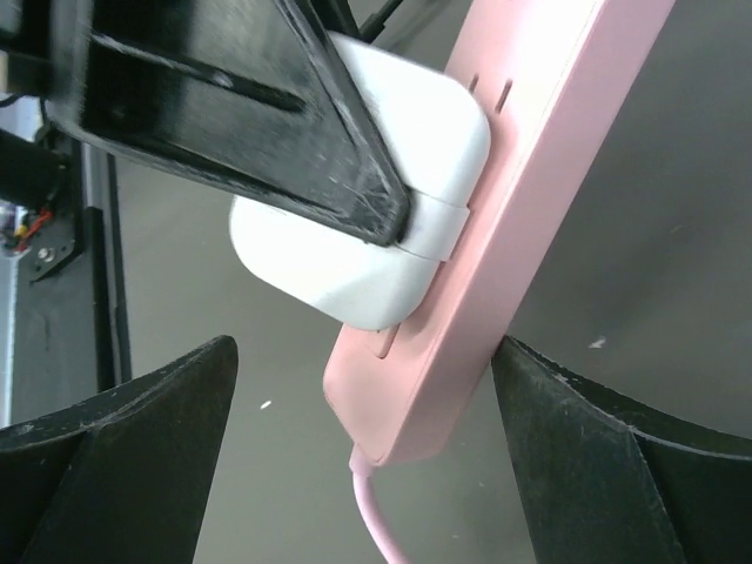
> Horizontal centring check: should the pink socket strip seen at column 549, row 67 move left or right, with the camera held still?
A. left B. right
A. left
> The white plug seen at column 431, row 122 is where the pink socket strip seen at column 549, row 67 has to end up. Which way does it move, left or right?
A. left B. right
A. left
